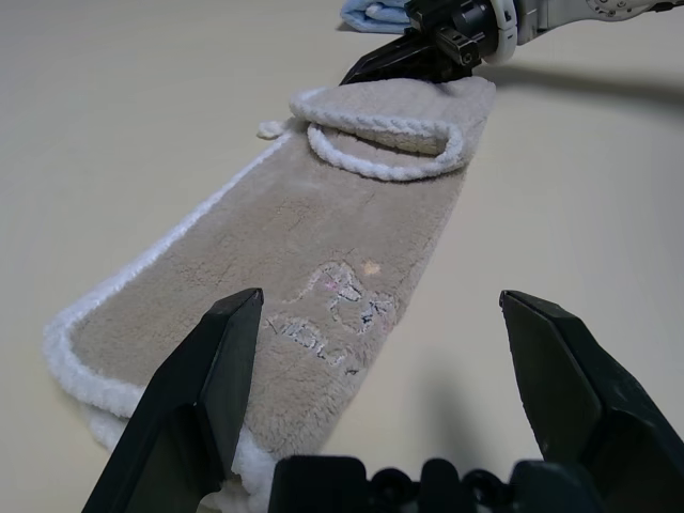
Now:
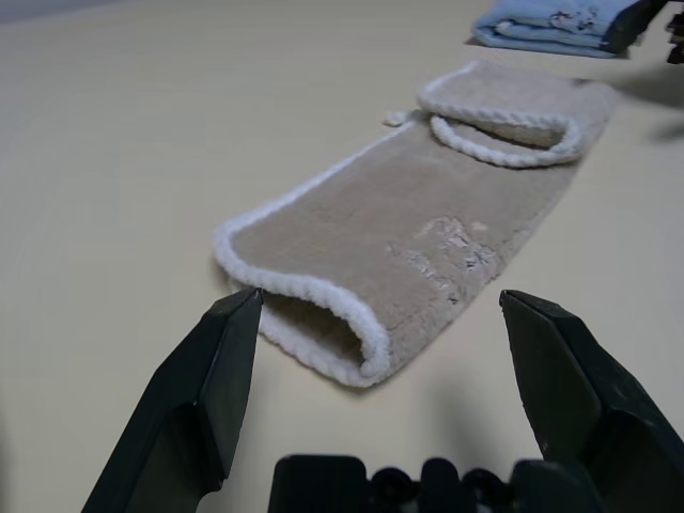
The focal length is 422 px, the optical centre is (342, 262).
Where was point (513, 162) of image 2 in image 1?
[399, 176]
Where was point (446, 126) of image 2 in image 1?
[323, 139]
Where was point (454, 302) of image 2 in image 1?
[354, 373]
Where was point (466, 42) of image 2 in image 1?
[337, 28]
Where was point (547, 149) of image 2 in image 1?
[432, 157]
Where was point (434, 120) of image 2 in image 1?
[310, 131]
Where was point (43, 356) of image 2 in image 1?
out of view
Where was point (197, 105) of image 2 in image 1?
[27, 135]
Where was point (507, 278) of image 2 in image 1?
[409, 322]
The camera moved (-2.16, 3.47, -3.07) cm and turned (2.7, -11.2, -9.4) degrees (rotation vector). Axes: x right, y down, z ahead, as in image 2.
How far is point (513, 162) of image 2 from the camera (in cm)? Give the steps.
Match in image 1: (399, 176)
Lens distortion: small
Corrected for the turn = (399, 176) rotated by (-2.7, 11.2, 9.4) degrees = (498, 211)
Parallax in y = 211 − 162 = 49 px
Pixels from centre = 211 − 262 = -51 px
Depth = (focal length × move down − pixels from centre × move ahead) / parallax = (422 × 3.47 − (-51) × (-3.07)) / 49 = (1464.34 − 156.57) / 49 = 1307.77 / 49 = 26.7 cm
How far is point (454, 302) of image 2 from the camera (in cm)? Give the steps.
Match in image 1: (354, 373)
Lens distortion: small
Corrected for the turn = (354, 373) rotated by (-2.7, 11.2, 9.4) degrees = (418, 404)
Parallax in y = 404 − 302 = 102 px
Pixels from centre = 404 − 262 = 142 px
Depth = (focal length × move down − pixels from centre × move ahead) / parallax = (422 × 3.47 − 142 × (-3.07)) / 102 = (1464.34 − (-435.94)) / 102 = 1900.28 / 102 = 18.6 cm
